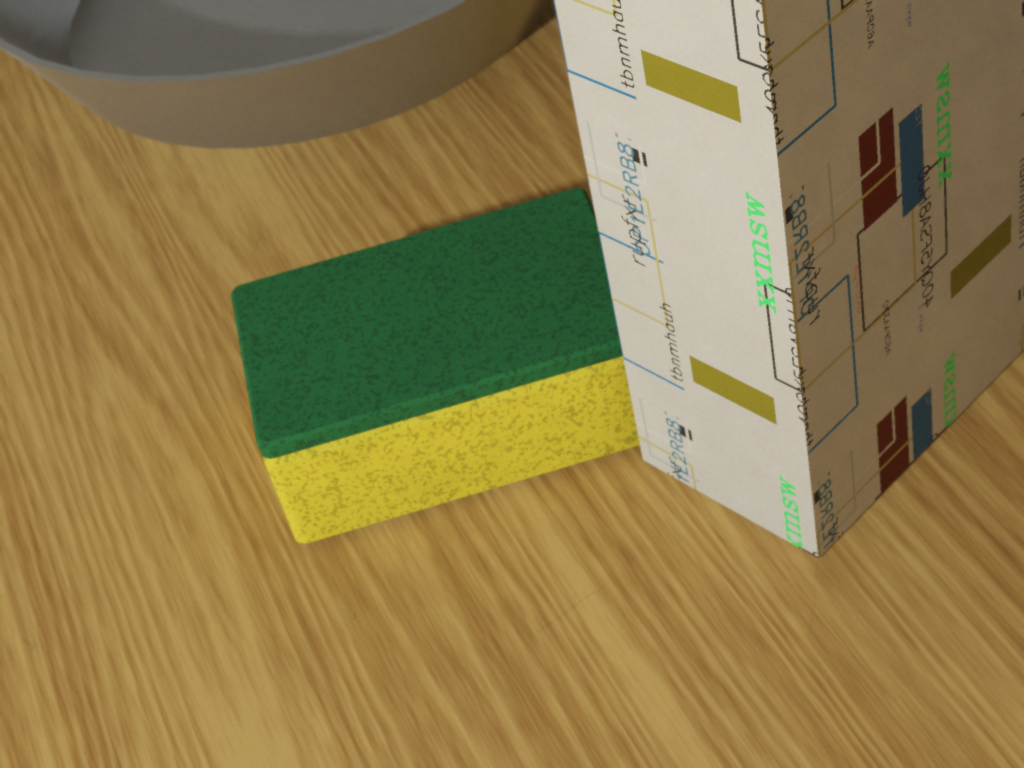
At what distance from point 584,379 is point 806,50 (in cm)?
13.1

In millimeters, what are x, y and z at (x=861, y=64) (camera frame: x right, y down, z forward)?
(71, -65, 368)

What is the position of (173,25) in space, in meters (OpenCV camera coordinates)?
(-0.125, -0.132, 0.673)

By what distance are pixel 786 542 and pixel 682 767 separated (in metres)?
0.069

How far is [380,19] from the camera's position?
0.650 meters

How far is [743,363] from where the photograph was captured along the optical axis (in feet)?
1.361

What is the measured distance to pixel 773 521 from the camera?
449mm

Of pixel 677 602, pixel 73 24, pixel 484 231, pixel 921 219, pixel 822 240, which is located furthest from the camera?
pixel 73 24

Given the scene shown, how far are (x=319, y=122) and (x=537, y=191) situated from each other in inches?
3.24

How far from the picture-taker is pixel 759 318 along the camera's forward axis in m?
0.399

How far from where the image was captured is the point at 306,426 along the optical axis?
454 millimetres

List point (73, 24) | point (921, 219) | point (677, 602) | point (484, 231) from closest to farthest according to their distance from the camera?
point (921, 219)
point (677, 602)
point (484, 231)
point (73, 24)

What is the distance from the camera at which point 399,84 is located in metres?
0.594

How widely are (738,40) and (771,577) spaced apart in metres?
0.150

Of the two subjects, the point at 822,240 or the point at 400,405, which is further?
the point at 400,405

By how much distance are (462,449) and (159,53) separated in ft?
0.863

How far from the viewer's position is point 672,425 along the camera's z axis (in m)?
0.456

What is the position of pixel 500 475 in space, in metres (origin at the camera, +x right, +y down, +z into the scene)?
(-0.003, 0.024, 0.477)

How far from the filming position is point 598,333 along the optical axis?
1.504 feet

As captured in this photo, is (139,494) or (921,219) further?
(139,494)

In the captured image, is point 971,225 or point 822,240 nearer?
point 822,240

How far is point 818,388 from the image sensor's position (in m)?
0.410

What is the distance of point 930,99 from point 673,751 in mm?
156
